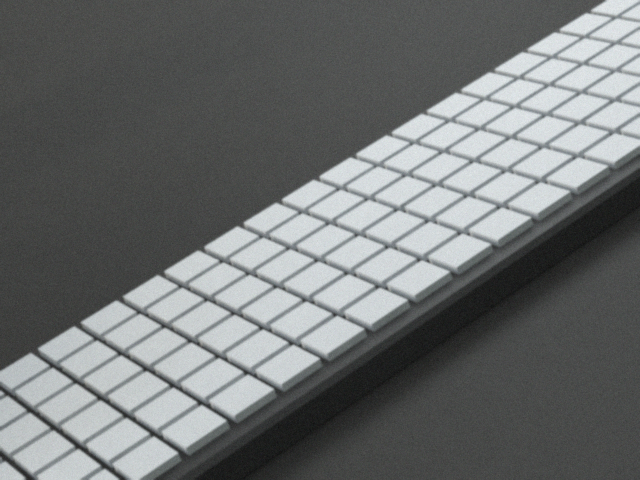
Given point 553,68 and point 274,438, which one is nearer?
point 274,438

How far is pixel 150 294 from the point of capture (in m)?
0.62

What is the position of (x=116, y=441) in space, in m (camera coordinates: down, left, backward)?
(0.065, 0.066, -0.539)

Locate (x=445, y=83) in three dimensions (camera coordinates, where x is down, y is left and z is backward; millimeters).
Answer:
(-70, -56, -749)

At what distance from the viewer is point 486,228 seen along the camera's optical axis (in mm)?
585

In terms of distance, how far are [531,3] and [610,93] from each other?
16.2 centimetres

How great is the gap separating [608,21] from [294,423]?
0.27m

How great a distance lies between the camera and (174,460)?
521mm

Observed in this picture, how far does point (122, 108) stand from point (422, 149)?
0.24 metres

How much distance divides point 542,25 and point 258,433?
318 mm

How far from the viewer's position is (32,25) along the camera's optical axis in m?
1.02

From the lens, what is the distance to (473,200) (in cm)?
60.6

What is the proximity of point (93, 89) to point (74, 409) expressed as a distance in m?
0.35

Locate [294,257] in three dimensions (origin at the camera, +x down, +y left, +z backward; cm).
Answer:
(0.6, 0.9, -61.1)

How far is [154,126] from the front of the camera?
2.667ft

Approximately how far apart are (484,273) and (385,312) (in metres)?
0.04

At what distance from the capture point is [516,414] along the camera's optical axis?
0.51 m

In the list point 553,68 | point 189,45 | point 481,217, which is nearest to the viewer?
point 481,217

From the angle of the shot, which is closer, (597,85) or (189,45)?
(597,85)

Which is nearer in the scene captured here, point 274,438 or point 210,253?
point 274,438

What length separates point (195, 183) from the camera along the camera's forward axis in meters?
0.74

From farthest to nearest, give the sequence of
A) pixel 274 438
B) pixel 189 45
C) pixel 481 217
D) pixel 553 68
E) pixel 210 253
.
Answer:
pixel 189 45 > pixel 553 68 > pixel 210 253 > pixel 481 217 > pixel 274 438

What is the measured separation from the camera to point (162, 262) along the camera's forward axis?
2.233 feet
